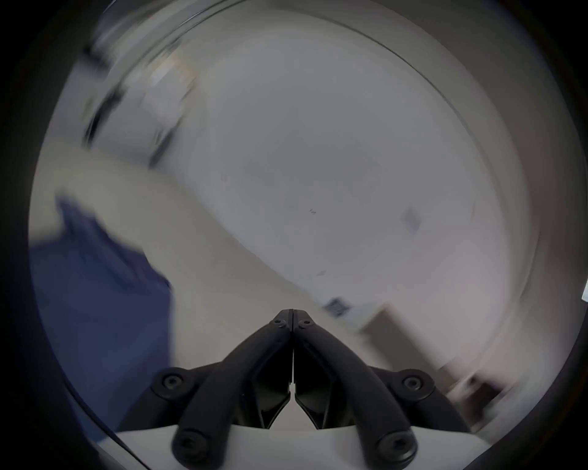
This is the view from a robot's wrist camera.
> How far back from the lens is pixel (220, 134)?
~106.0 cm
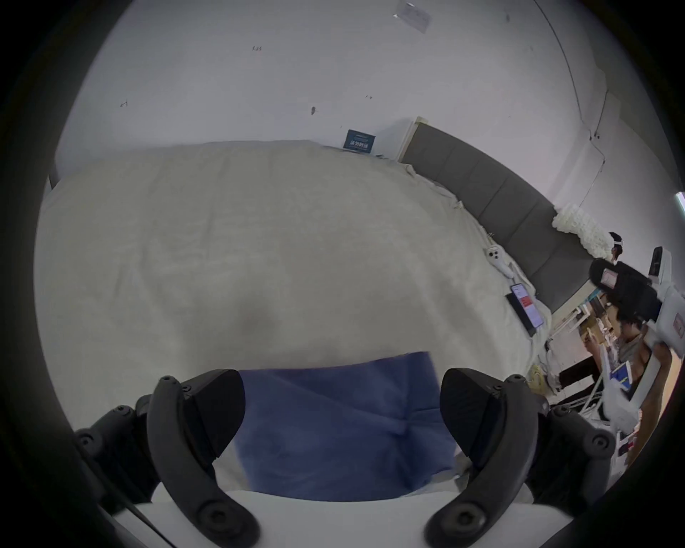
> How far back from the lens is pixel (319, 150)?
~78.1 cm
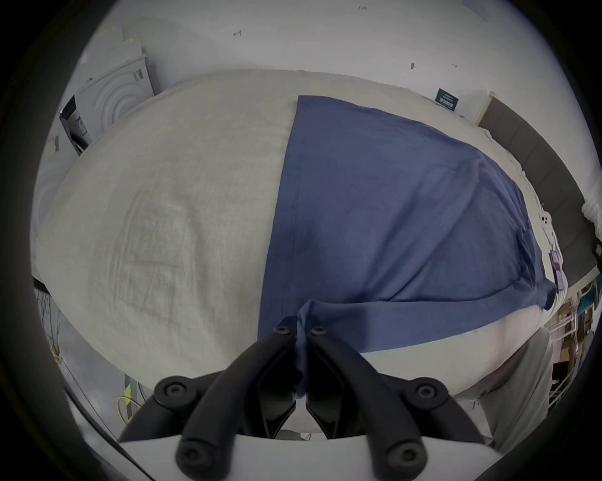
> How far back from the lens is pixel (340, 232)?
~15.1 cm
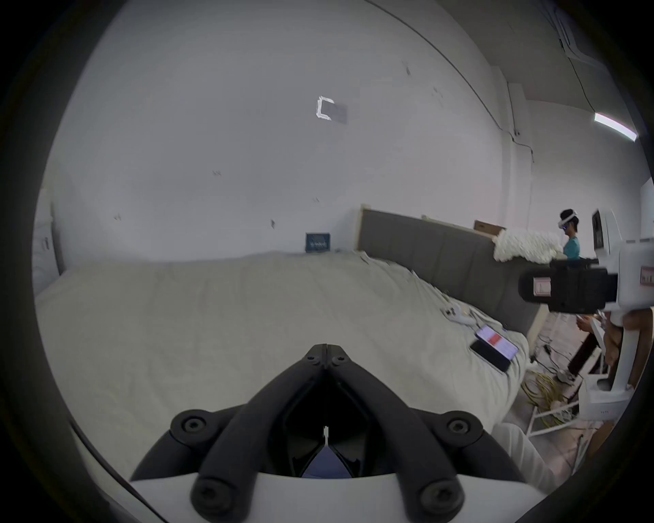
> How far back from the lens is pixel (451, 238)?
~70.8 cm
